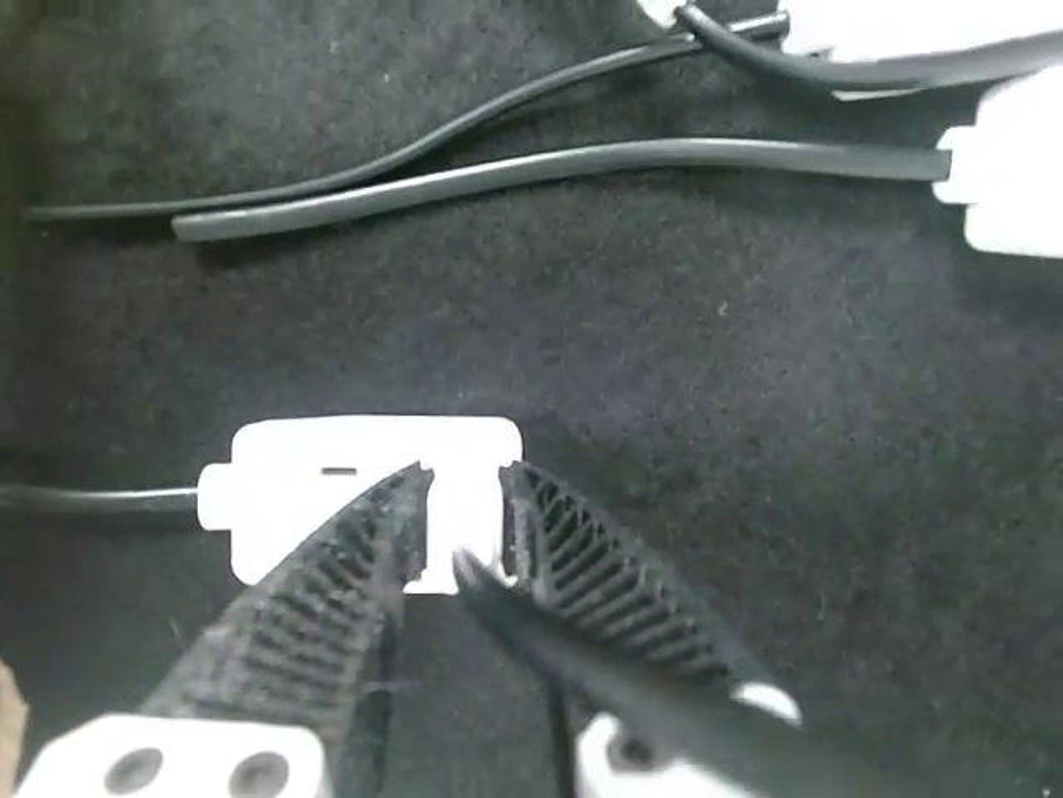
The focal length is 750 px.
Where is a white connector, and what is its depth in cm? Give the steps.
Location: (1005, 175)
Opposite edges: (998, 87), (998, 251)
Size in pixels = 251 − 87 = 164 px
True size ≈ 2.6 cm
Distance = focal length × true size / size in pixels = 750 × 2.6 / 164 = 11.9 cm
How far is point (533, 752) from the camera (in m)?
0.153
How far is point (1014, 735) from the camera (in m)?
0.148
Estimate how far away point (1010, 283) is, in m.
0.131
